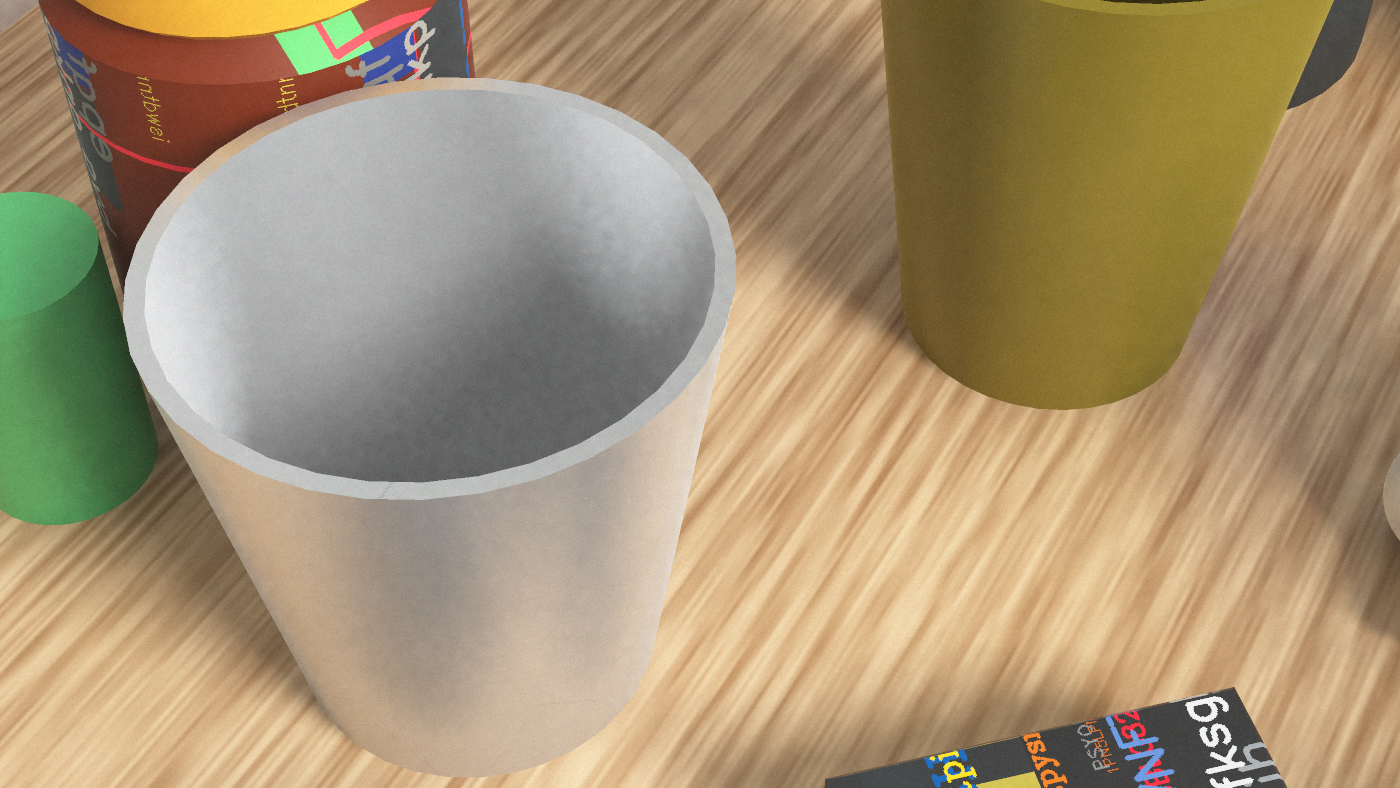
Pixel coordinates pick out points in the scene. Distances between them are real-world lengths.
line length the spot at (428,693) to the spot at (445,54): 0.107 meters
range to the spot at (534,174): 0.332 meters
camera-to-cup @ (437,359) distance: 0.356 meters
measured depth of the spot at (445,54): 0.343 meters
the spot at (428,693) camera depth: 0.313 meters
